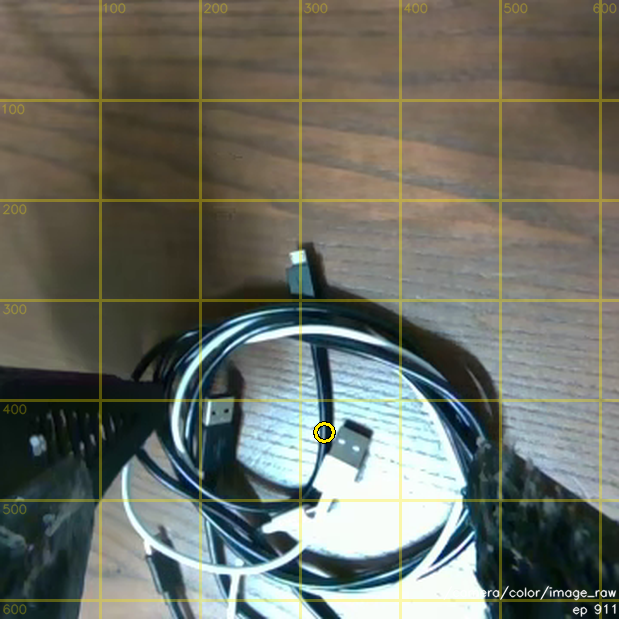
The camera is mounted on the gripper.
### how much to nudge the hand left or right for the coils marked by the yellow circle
That's 0.9 in right.

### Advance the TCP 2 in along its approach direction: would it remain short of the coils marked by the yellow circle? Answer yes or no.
Yes.

